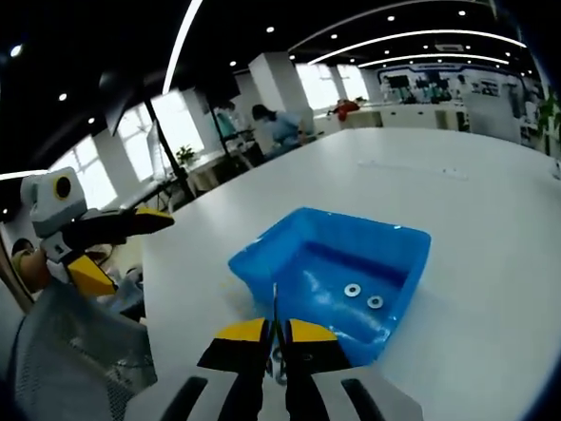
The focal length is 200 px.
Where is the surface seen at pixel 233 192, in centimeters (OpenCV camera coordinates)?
(-14.7, -5.7, 61.5)

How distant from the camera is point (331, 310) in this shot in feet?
0.558

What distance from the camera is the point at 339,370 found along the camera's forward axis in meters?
0.052

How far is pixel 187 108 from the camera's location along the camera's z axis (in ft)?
11.706

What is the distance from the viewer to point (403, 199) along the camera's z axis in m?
0.298

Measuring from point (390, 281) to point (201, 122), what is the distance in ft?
14.806

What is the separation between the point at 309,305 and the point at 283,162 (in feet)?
2.078

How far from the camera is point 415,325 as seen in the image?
0.406ft

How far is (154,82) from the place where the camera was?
8.874ft

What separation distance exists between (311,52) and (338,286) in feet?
17.871

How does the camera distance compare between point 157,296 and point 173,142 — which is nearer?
point 157,296

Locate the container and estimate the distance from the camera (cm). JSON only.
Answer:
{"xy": [386, 240], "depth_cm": 17.6}

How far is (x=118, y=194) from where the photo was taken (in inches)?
122.23

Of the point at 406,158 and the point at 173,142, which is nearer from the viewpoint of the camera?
the point at 406,158

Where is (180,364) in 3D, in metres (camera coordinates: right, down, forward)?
(-0.107, 0.163, 0.147)

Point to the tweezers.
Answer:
(275, 311)

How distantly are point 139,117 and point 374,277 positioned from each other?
4587 millimetres

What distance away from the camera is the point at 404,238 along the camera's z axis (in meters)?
0.158
